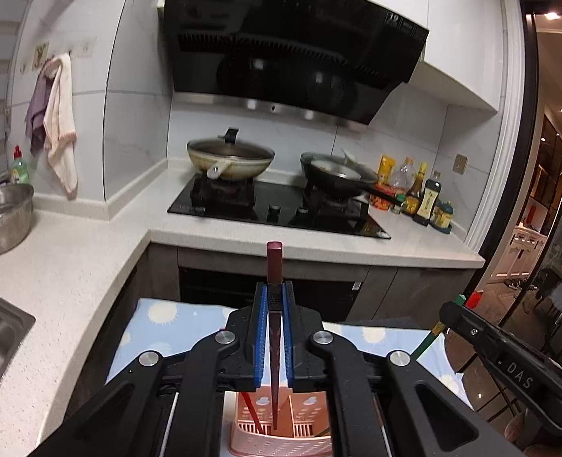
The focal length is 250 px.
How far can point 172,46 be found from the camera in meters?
0.69

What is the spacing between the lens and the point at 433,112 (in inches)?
43.75

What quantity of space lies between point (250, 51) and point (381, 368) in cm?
99.3

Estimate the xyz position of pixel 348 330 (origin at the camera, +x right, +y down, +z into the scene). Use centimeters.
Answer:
(14.5, 21.8, 48.9)

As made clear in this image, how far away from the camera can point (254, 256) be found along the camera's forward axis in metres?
0.69

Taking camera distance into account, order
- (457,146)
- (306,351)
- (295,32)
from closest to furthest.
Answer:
(306,351), (295,32), (457,146)

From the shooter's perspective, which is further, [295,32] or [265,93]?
[265,93]

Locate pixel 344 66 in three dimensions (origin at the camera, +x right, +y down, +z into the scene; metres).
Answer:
(0.242, -0.606, 0.773)

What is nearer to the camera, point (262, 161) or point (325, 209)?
point (262, 161)

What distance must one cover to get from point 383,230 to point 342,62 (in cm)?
64.5

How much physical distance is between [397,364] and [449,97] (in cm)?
142.3

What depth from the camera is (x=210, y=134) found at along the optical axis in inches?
42.06

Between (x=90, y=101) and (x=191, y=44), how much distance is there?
1.513ft

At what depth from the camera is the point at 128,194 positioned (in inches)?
27.12

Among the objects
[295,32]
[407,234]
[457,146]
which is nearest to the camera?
[295,32]

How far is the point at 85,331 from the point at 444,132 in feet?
5.59

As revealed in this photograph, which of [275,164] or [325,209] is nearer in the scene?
[325,209]

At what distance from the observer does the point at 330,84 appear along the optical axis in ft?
2.91

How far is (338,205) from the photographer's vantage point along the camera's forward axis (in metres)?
0.96

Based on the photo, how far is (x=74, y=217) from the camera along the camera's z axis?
547 mm

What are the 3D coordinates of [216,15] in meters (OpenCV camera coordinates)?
(-0.199, -0.674, 0.554)

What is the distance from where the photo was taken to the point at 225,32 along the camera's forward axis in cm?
61.1

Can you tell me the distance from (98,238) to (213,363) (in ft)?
2.04
